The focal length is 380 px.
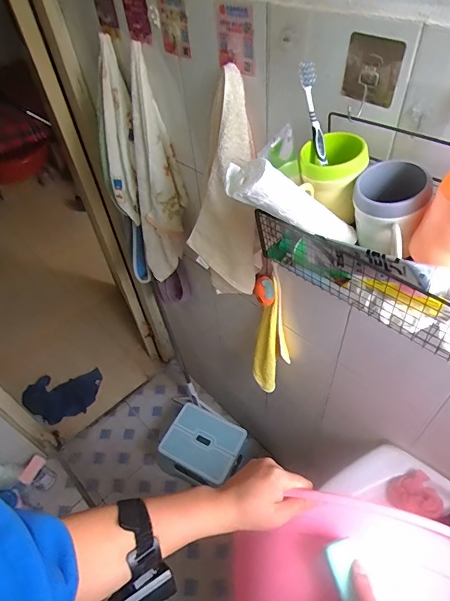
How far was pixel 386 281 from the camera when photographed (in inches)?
15.40

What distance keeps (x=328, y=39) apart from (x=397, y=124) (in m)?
0.134

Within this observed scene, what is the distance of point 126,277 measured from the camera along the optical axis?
157.8 cm

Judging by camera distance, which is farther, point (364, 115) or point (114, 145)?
point (114, 145)

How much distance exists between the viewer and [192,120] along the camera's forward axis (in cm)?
74.5

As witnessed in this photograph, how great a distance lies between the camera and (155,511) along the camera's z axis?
0.417 metres

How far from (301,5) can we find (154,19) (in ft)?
1.104

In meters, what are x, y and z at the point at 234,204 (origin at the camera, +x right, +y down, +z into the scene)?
(0.016, -0.167, 0.660)

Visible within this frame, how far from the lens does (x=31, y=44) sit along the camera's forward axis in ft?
3.321

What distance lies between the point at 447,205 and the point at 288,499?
0.365 meters

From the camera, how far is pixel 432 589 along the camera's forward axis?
440mm

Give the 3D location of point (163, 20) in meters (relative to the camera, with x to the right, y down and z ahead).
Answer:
(-0.107, -0.488, 0.664)

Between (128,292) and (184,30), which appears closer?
(184,30)

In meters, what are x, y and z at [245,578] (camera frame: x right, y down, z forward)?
(0.025, 0.344, 0.472)

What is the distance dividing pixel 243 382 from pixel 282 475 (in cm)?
112.2

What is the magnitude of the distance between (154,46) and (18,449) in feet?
3.989

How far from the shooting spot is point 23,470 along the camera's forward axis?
1304 mm

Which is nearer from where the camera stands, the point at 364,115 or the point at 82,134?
the point at 364,115

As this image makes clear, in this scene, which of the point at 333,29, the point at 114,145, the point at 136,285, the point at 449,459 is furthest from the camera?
the point at 136,285

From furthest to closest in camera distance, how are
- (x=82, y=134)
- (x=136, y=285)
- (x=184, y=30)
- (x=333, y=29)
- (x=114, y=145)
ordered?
1. (x=136, y=285)
2. (x=82, y=134)
3. (x=114, y=145)
4. (x=184, y=30)
5. (x=333, y=29)

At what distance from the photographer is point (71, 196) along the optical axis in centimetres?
250.3

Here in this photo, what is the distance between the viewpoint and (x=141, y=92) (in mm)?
765

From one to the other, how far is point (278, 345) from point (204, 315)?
61.3 centimetres
